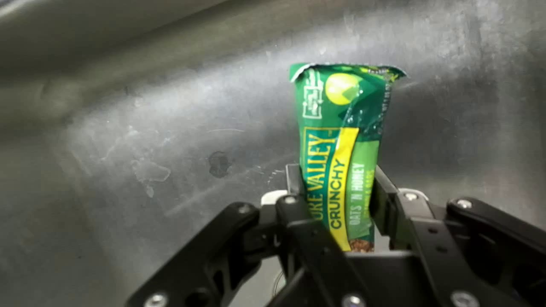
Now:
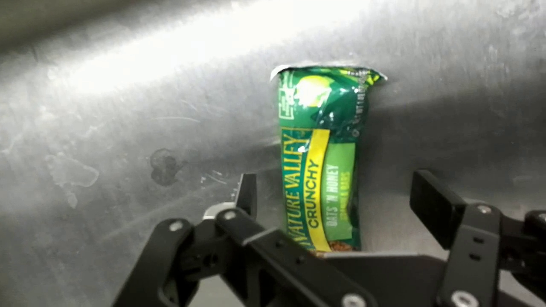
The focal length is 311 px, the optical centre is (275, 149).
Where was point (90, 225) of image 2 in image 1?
[164, 209]
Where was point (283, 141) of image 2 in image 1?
[308, 142]
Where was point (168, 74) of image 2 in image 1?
[221, 100]
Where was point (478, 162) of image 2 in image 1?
[436, 150]
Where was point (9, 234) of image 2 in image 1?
[104, 219]
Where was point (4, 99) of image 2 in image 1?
[102, 122]
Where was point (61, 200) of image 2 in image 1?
[142, 192]
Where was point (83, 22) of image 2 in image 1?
[161, 67]
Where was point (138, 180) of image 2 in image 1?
[199, 174]
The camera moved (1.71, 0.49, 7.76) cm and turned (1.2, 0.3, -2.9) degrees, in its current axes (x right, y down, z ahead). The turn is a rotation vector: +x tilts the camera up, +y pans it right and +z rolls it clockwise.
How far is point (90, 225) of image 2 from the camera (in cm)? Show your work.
In image 1: (164, 209)
Lens distortion: small
Without the rotation = (164, 209) rotated by (-1.2, -0.3, 2.9) degrees = (159, 210)
Parallax in x = 159 - 90 = 69 px
Pixels from centre = 159 - 275 = -116 px
Depth = (focal length · move right - pixels from centre · move ahead) / parallax = (311 · 1.71 - (-116) · 7.76) / 69 = (531.81 - (-900.16)) / 69 = 1431.97 / 69 = 20.8 cm
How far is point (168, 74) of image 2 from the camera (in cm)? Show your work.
In image 1: (221, 100)
Lens distortion: small
Without the rotation = (221, 100) rotated by (-1.2, -0.3, 2.9) degrees = (222, 104)
Parallax in x = 222 - 168 = 54 px
Pixels from centre = 222 - 275 = -53 px
Depth = (focal length · move right - pixels from centre · move ahead) / parallax = (311 · 1.71 - (-53) · 7.76) / 54 = (531.81 - (-411.28)) / 54 = 943.09 / 54 = 17.5 cm
